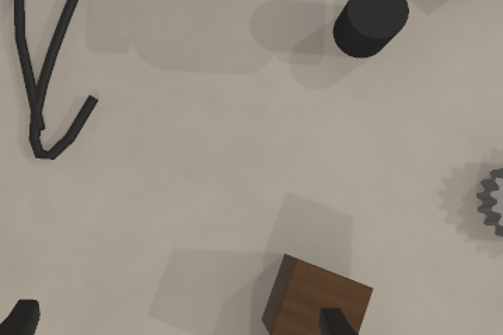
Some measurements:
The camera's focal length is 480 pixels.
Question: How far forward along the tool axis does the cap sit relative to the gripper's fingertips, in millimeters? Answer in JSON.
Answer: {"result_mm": 160}

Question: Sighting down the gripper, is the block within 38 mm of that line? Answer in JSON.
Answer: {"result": false}

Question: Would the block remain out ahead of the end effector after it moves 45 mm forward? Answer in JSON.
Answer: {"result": true}

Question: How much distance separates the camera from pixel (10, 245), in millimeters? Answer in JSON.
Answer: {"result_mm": 276}

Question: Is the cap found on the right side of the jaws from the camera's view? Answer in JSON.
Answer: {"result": true}

